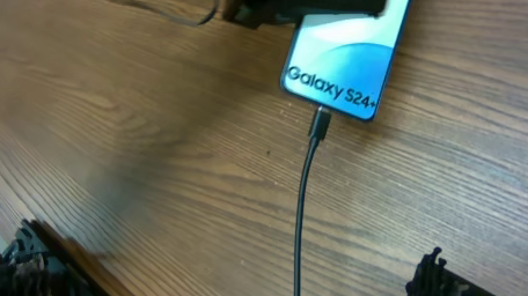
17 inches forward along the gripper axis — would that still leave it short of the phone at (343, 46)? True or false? False.
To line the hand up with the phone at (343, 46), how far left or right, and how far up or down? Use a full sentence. Getting the TCP in line with the phone at (343, 46) takes 3.0 inches right and 0.9 inches up.
